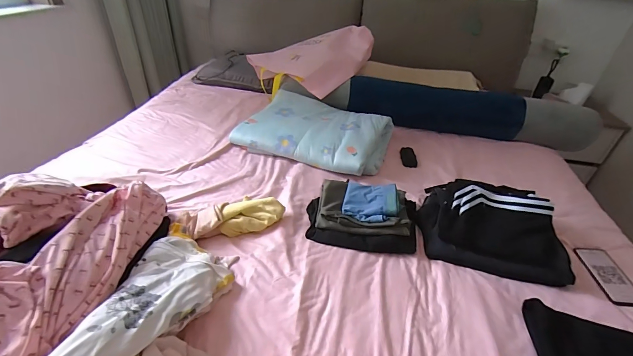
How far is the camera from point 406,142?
4.076 feet

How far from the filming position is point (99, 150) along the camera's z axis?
42.57 inches

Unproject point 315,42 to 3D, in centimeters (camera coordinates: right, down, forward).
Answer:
(-0.7, -63.9, 147.4)

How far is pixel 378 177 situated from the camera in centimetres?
103.7

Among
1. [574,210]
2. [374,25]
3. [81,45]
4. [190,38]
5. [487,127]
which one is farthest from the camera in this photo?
[190,38]

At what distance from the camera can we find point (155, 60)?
1.851m

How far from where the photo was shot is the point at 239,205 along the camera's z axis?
2.643ft

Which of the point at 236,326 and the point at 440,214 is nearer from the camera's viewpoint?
the point at 236,326

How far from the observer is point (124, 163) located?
3.289 ft

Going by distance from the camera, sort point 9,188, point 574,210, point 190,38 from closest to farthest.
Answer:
1. point 9,188
2. point 574,210
3. point 190,38

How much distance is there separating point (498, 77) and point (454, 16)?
0.444 metres

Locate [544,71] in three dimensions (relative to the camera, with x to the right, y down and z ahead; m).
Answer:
(1.257, -0.591, 1.730)

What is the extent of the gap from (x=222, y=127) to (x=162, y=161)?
30.2 centimetres

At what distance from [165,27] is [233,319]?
1896 mm

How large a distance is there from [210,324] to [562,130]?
4.449 feet

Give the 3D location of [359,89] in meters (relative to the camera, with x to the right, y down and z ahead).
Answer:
(0.180, -0.373, 1.317)

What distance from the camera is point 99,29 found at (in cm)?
157.0

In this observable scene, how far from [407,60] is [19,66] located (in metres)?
1.897

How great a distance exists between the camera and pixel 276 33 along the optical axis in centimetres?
178.1

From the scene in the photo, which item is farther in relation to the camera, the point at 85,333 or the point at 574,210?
the point at 574,210

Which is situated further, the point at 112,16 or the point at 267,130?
the point at 112,16

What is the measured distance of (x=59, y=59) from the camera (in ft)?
4.734

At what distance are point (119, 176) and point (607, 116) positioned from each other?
228.1cm
